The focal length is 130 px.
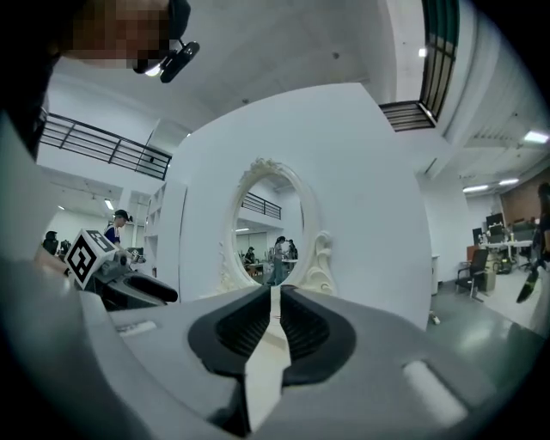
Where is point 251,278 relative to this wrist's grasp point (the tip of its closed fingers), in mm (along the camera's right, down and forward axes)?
(-122, 255, 530)

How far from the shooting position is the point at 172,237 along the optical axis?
1152mm

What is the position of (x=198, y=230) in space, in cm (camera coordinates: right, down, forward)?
(-67.0, 9.8, 101.3)

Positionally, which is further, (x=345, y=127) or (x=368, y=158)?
(x=345, y=127)

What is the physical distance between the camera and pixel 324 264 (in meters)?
0.43

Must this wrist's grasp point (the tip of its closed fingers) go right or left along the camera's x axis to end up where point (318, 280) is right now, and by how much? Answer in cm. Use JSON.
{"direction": "right", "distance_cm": 15.8}

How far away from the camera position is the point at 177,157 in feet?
7.29

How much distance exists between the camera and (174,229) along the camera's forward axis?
1.18 meters

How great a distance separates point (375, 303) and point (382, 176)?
458 mm

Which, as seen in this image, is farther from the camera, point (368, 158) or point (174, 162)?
point (174, 162)

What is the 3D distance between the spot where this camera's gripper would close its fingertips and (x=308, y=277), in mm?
392

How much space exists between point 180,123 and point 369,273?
219.94 inches

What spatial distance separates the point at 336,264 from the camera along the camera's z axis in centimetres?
43.2

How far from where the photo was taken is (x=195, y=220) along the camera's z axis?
107.4cm

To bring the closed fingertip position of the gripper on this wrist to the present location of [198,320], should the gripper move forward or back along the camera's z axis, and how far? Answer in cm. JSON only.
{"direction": "back", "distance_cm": 5.6}

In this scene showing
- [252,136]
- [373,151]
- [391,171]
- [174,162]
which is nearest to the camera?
[391,171]

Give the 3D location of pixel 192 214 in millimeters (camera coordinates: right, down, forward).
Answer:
(-823, -48, 1138)

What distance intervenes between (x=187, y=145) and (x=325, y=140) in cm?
252.0

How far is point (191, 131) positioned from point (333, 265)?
18.084ft

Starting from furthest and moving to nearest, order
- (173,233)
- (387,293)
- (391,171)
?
1. (173,233)
2. (391,171)
3. (387,293)

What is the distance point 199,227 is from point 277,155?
84.7cm

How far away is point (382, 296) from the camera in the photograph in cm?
32.2

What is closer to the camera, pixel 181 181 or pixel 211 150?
pixel 211 150

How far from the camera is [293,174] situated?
549 millimetres

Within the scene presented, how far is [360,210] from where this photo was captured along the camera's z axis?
421 millimetres

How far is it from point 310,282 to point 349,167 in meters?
0.48

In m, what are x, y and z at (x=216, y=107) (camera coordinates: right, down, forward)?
(-2.120, -3.957, 3.489)
